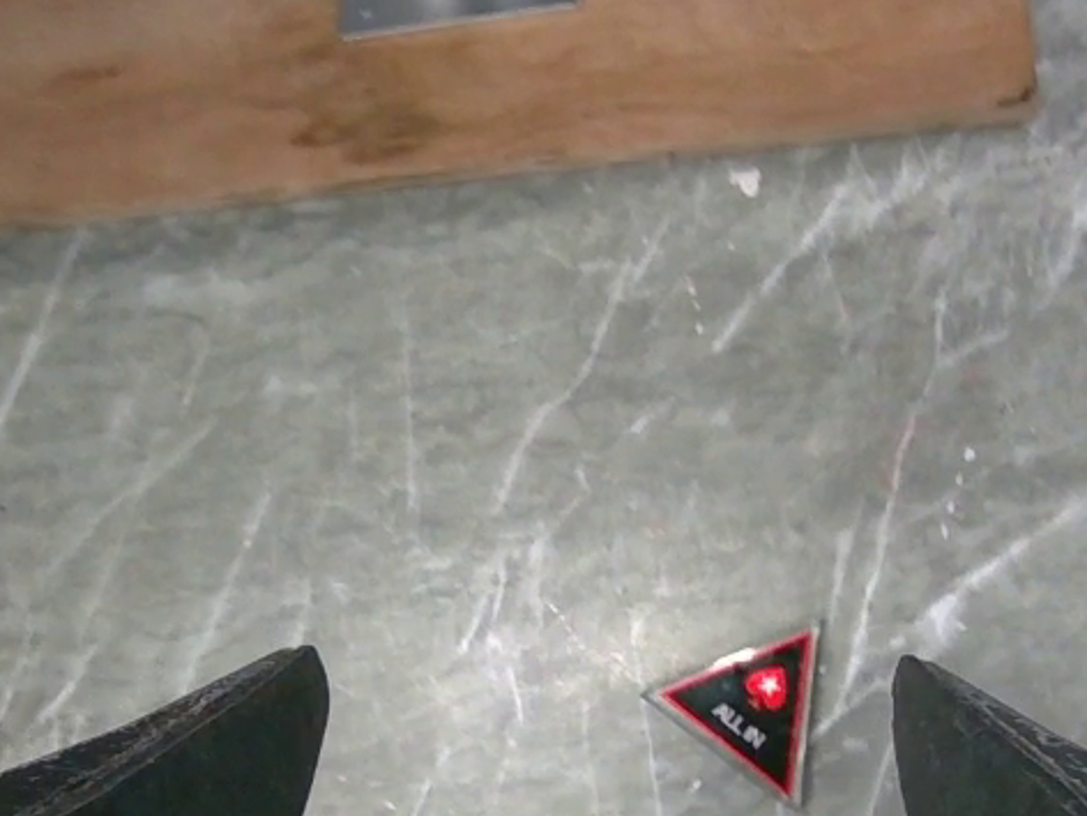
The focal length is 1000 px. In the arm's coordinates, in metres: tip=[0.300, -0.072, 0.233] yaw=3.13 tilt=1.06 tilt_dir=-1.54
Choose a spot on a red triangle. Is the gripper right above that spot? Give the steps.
Red triangle: at (745, 708)
Where the gripper would land: (681, 706)
Error right in the image ≈ 0.023 m
Error up in the image ≈ -0.001 m
Image right, in the arm's axes = (cos(yaw), sin(yaw)) = (cos(3.13), sin(3.13)) = (-1.000, 0.012)
Image up, in the arm's axes = (-sin(yaw), cos(yaw)) = (-0.012, -1.000)
Move = error right × image right + error up × image up = 0.023 × (-1.000, 0.012) + (-0.001) × (-0.012, -1.000) = (-0.023, 0.001) m
Target = tip + move = (0.300, -0.072) + (-0.023, 0.001) = (0.277, -0.071) m
Distance to move = √((-0.023)² + 0.001²) = 0.023 m
Lined up (within 0.02 m)? 0.023 ≥ 0.02, so no
